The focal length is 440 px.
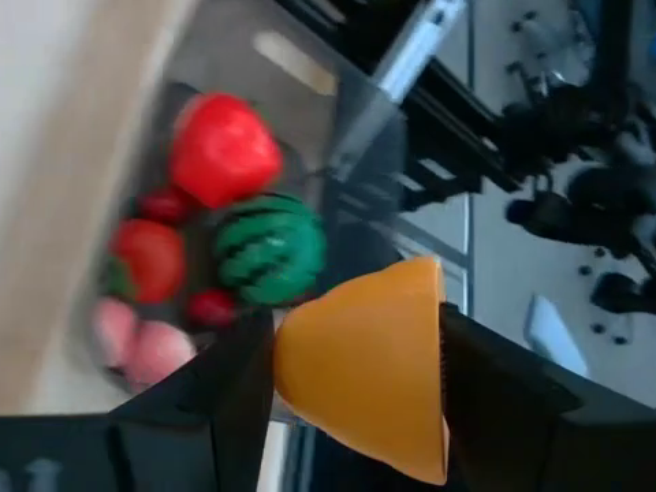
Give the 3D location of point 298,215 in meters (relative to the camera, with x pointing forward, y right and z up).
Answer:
(0.234, -0.016, 0.016)

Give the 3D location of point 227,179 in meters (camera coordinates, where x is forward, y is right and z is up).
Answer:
(0.219, -0.050, 0.033)

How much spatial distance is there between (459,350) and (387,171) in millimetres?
192

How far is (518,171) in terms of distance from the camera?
497 mm

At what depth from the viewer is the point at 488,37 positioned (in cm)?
275.3

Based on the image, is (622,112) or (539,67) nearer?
(622,112)

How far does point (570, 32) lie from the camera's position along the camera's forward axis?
337.5 centimetres

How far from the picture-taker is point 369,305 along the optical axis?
0.312 feet

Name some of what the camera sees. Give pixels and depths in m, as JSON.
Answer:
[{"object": "red strawberry", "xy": [222, 145], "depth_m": 0.214}, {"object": "green striped ball", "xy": [265, 249], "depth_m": 0.223}]

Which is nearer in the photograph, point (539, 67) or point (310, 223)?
point (310, 223)

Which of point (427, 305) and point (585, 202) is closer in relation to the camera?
point (427, 305)

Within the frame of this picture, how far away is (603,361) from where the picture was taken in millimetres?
2734

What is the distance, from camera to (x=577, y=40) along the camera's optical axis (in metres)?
3.26

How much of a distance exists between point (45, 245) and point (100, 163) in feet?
0.17

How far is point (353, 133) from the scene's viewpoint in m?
0.30

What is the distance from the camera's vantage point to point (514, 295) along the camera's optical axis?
223.4cm

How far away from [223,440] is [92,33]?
0.830ft

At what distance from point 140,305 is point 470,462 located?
162 mm
